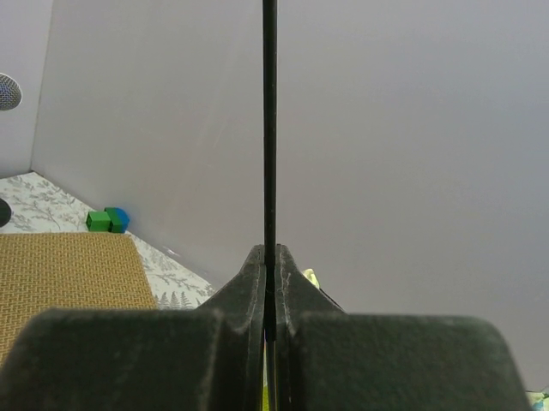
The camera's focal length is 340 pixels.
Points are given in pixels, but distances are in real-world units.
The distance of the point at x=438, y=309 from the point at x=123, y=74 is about 0.786 m.
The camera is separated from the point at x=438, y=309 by 0.658 m.
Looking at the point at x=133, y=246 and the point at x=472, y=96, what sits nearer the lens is the point at x=472, y=96.
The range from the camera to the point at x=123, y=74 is 0.678 m.
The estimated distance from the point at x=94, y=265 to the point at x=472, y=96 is 0.724 m.
